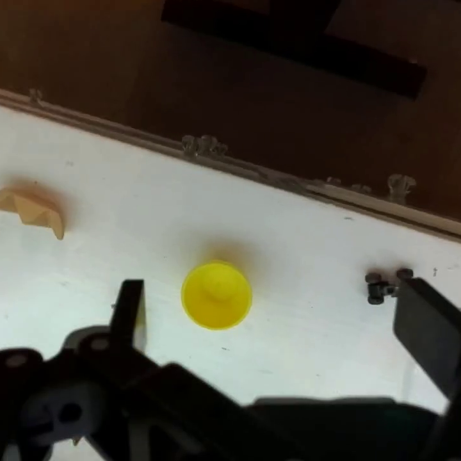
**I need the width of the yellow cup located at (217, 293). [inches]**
2.3 inches

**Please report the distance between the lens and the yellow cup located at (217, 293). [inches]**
16.0 inches or so.

